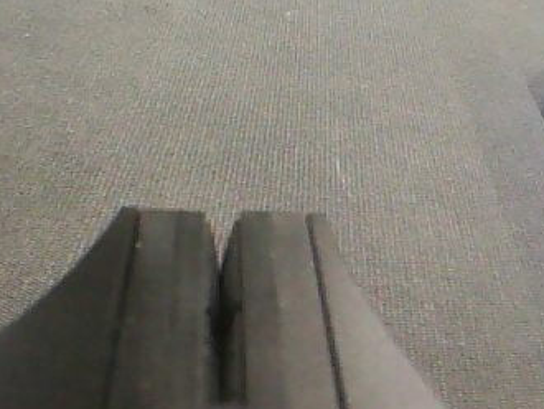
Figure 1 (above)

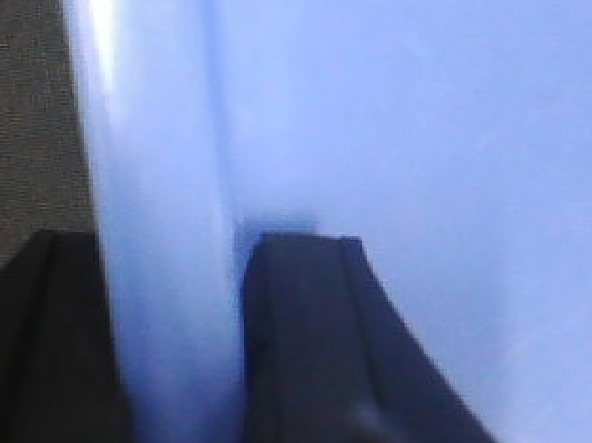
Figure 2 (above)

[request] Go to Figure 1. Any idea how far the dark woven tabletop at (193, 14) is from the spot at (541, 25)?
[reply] 269 millimeters
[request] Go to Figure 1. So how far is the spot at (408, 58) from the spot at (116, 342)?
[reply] 451 millimeters
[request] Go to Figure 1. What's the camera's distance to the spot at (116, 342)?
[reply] 80 millimeters
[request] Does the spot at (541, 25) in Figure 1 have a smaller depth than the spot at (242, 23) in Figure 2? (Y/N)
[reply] N
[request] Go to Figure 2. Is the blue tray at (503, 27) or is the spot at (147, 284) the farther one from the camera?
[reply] The blue tray at (503, 27)
